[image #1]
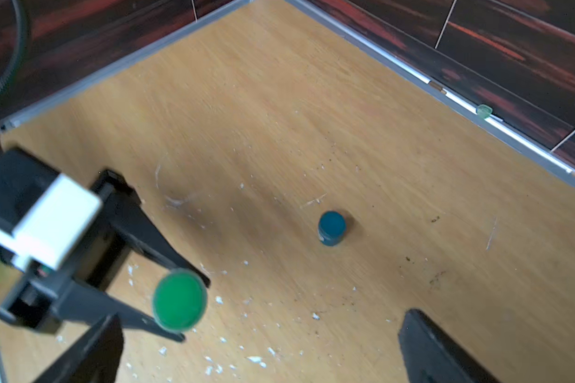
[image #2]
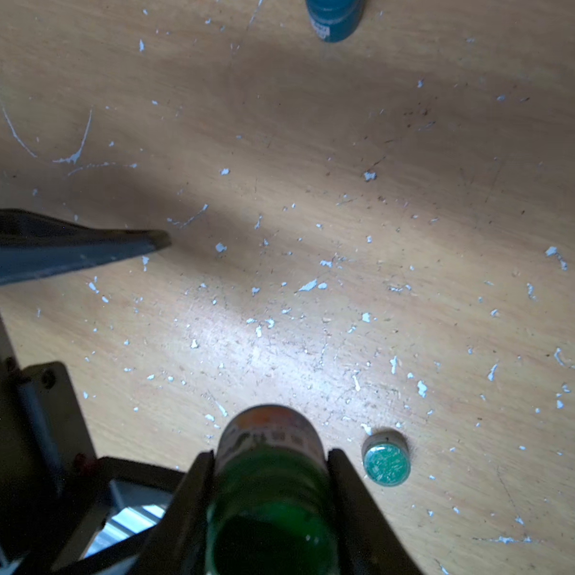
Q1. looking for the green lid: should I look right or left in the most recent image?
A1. right

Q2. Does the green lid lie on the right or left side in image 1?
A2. left

